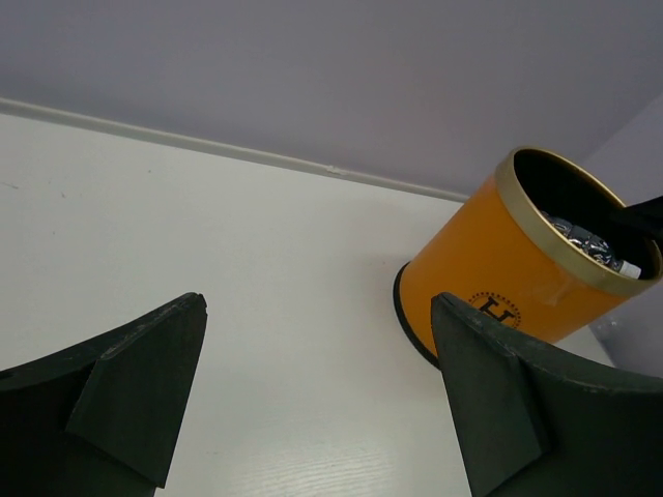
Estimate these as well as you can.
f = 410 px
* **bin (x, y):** (487, 285)
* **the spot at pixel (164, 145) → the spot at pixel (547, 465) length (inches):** 25.8
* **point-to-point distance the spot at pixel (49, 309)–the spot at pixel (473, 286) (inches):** 18.2
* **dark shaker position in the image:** no dark shaker in view
